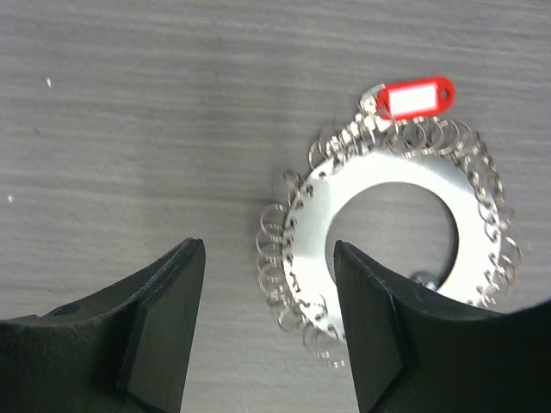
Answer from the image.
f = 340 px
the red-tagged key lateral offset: right by 97 mm
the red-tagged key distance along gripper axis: 99 mm
